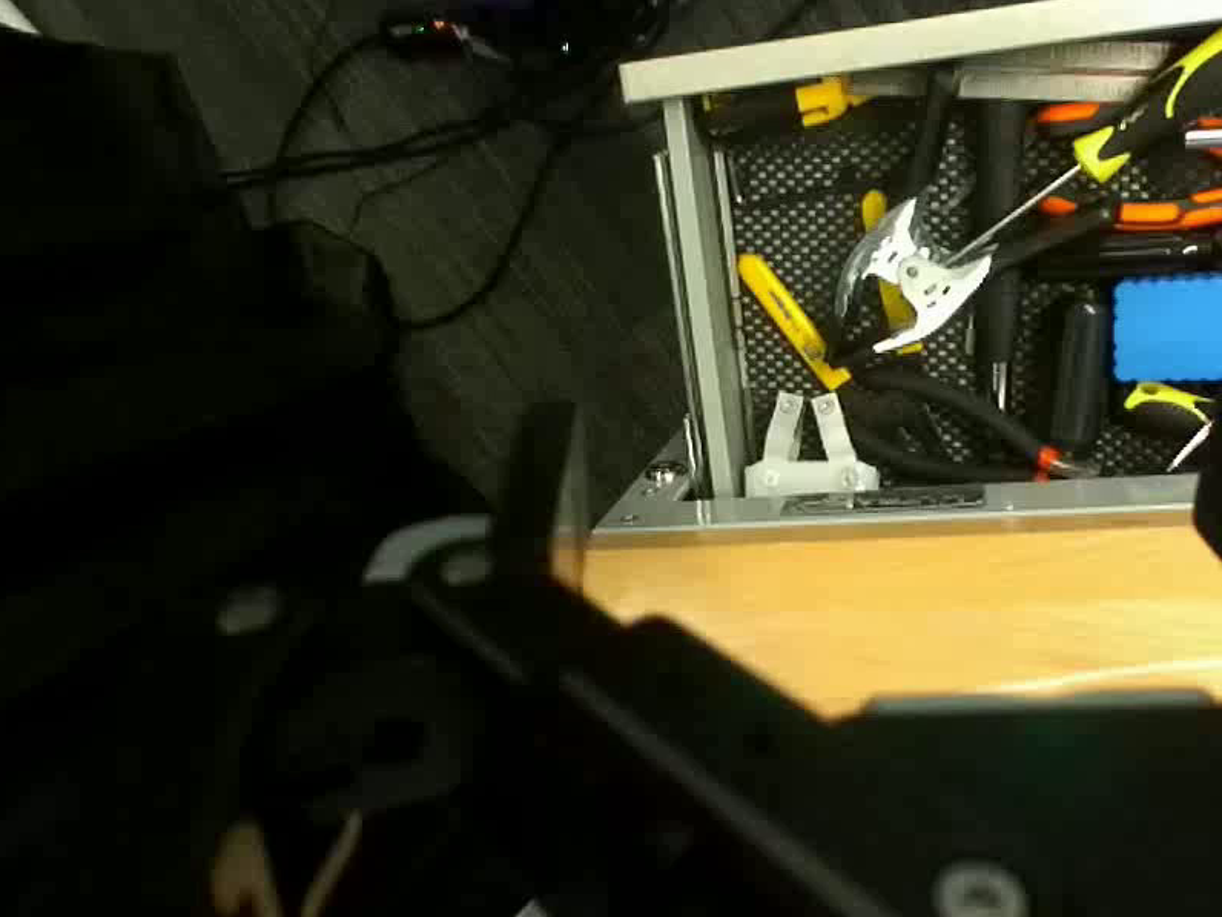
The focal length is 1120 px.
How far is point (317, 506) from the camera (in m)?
1.249
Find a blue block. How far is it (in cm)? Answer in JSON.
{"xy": [1190, 327], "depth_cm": 49.6}
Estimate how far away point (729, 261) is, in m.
0.541
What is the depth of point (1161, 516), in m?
0.450
